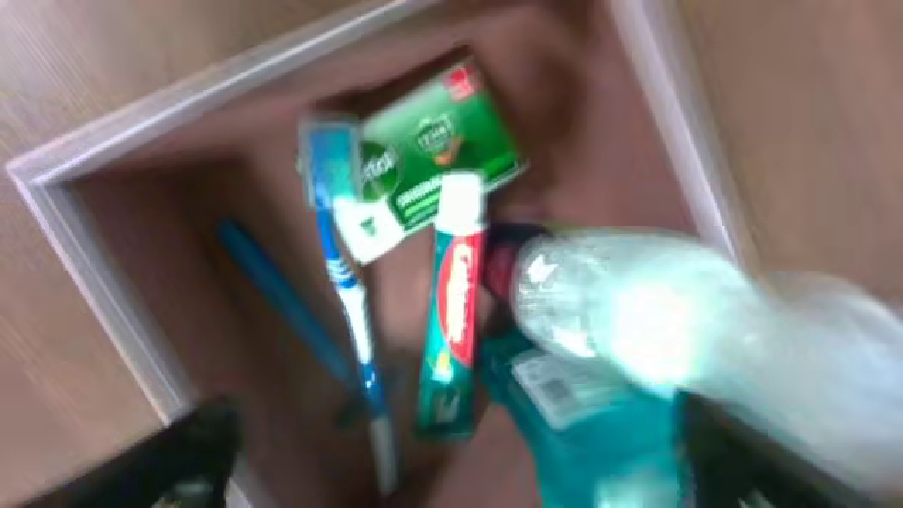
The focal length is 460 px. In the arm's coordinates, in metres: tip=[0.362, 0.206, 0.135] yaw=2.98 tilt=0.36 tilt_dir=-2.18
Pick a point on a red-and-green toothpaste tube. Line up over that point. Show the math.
Red-and-green toothpaste tube: pixel (452, 311)
Where the gripper would land: (403, 290)
Error right in the image ~ 0.021 m
Error up in the image ~ -0.004 m
Image right, in the arm's axes = (cos(yaw), sin(yaw)) = (cos(2.98), sin(2.98)) = (-0.987, 0.161)
Image up, in the arm's axes = (-sin(yaw), cos(yaw)) = (-0.161, -0.987)
Move = error right * image right + error up * image up = 0.021 * (-0.987, 0.161) + (-0.004) * (-0.161, -0.987) = (-0.020, 0.007) m
New position = tip + move = (0.362, 0.206) + (-0.020, 0.007) = (0.342, 0.213) m
Length of the move = sqrt((-0.020)**2 + 0.007**2) = 0.021 m
Already lined up (within 0.02 m)? 0.021 >= 0.02, so no
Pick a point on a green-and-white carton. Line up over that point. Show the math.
Green-and-white carton: pixel (422, 161)
Where the gripper would land: (403, 290)
Error right in the image ~ 0.008 m
Error up in the image ~ 0.064 m
Image right, in the arm's axes = (cos(yaw), sin(yaw)) = (cos(2.98), sin(2.98)) = (-0.987, 0.161)
Image up, in the arm's axes = (-sin(yaw), cos(yaw)) = (-0.161, -0.987)
Move = error right * image right + error up * image up = 0.008 * (-0.987, 0.161) + 0.064 * (-0.161, -0.987) = (-0.018, -0.062) m
New position = tip + move = (0.362, 0.206) + (-0.018, -0.062) = (0.344, 0.144) m
Length of the move = sqrt((-0.018)**2 + (-0.062)**2) = 0.065 m
Already lined up (within 0.02 m)? 0.065 >= 0.02, so no
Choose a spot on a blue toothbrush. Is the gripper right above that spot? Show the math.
Blue toothbrush: pixel (346, 282)
Where the gripper would land: (403, 290)
Error right in the image ~ -0.027 m
Error up in the image ~ 0.010 m
Image right, in the arm's axes = (cos(yaw), sin(yaw)) = (cos(2.98), sin(2.98)) = (-0.987, 0.161)
Image up, in the arm's axes = (-sin(yaw), cos(yaw)) = (-0.161, -0.987)
Move = error right * image right + error up * image up = -0.027 * (-0.987, 0.161) + 0.010 * (-0.161, -0.987) = (0.025, -0.014) m
New position = tip + move = (0.362, 0.206) + (0.025, -0.014) = (0.387, 0.192) m
Length of the move = sqrt(0.025**2 + (-0.014)**2) = 0.029 m
Lined up (within 0.02 m)? 0.029 >= 0.02, so no
